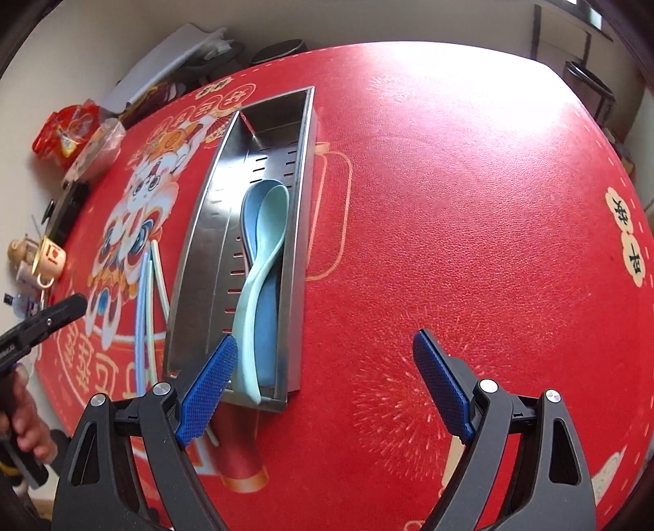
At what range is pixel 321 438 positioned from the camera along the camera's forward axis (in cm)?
13.8

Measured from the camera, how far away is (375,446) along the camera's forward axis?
0.127 meters

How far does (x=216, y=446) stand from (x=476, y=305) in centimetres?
21.7

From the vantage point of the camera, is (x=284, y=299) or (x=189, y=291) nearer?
(x=284, y=299)

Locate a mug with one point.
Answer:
(51, 257)

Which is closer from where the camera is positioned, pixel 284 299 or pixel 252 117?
pixel 284 299

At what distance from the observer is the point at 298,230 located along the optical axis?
0.500ft

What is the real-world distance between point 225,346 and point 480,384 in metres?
0.103

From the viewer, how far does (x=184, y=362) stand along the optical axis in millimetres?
154

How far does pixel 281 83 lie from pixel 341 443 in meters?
0.449

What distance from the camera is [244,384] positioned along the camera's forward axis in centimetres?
11.3

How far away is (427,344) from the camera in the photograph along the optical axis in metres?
0.097

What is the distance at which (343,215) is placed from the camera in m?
0.192

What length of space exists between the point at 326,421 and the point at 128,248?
0.320m

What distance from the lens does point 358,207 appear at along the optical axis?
19.0cm

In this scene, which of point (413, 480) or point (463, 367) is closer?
point (463, 367)

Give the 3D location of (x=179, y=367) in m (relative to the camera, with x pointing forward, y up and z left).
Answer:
(0.148, -0.068, 0.101)

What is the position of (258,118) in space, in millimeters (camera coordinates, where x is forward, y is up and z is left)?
(246, 176, 73)
